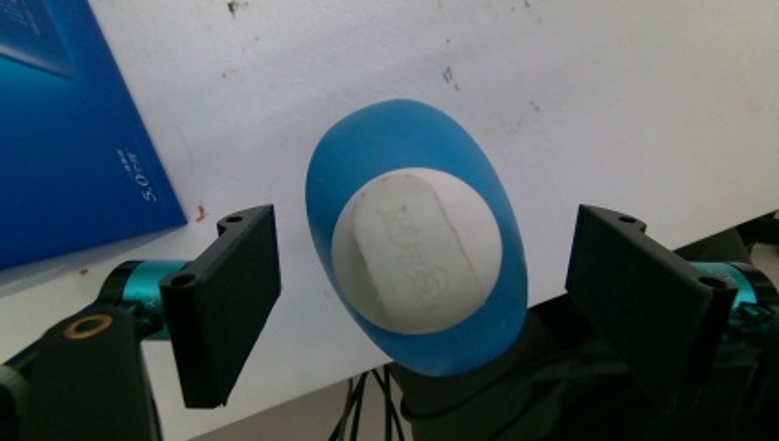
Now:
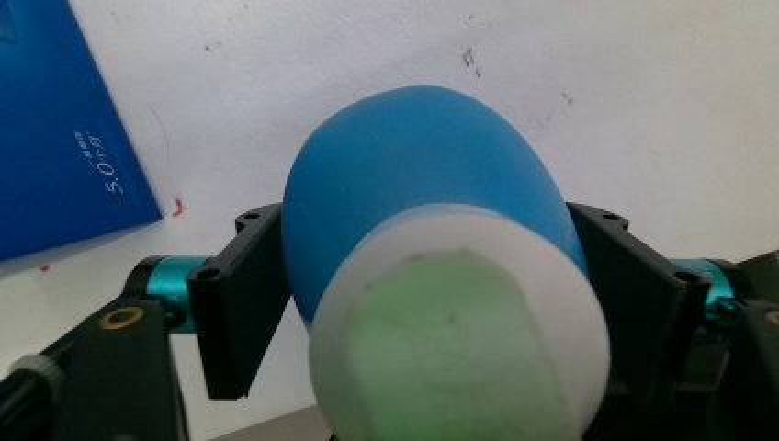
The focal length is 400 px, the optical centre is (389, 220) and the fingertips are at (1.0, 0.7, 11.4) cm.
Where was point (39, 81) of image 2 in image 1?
[88, 109]
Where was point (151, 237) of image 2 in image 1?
[177, 241]
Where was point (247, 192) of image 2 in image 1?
[261, 198]
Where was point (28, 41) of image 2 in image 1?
[78, 76]
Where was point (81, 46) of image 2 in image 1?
[117, 78]
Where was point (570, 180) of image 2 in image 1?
[541, 176]
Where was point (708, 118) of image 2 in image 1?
[655, 118]
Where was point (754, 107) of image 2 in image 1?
[693, 108]
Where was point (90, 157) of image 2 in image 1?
[130, 170]
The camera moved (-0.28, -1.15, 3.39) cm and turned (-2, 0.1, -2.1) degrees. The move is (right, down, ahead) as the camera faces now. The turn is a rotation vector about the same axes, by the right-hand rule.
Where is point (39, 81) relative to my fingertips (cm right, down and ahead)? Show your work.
Same point in image 1: (88, 109)
Lens distortion: small
Without the rotation = (88, 109) rotated by (2, -0.1, 2.1) degrees = (88, 82)
Parallax in x = 88 - 39 = 49 px
Pixels from centre = 88 - 389 = -301 px
Depth = (focal length * move right - pixels from centre * move ahead) / parallax = (400 * (-0.28) - (-301) * 3.39) / 49 = (-112 - (-1020.39)) / 49 = 908.39 / 49 = 18.5 cm
Right of the camera ~ -16.4 cm
Down from the camera ~ -6.5 cm
Offset = (right, down, depth) - fingertips = (-16.4, -6.5, 18.5) - (1.0, 0.7, 11.4) = (-17.4, -7.2, 7.1) cm
Between the fingers? no
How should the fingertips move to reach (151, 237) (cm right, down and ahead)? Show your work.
Same point in image 1: (177, 241)
Lens distortion: small
Without the rotation = (177, 241) rotated by (2, -0.1, 2.1) degrees = (176, 219)
Parallax in x = 176 - 151 = 25 px
Pixels from centre = 176 - 389 = -213 px
Depth = (focal length * move right - pixels from centre * move ahead) / parallax = (400 * (-0.28) - (-213) * 3.39) / 25 = (-112 - (-722.07)) / 25 = 610.07 / 25 = 24.4 cm
Right of the camera ~ -14.7 cm
Down from the camera ~ 1.1 cm
Offset = (right, down, depth) - fingertips = (-14.7, 1.1, 24.4) - (1.0, 0.7, 11.4) = (-15.7, 0.4, 13.0) cm
Between the fingers? no
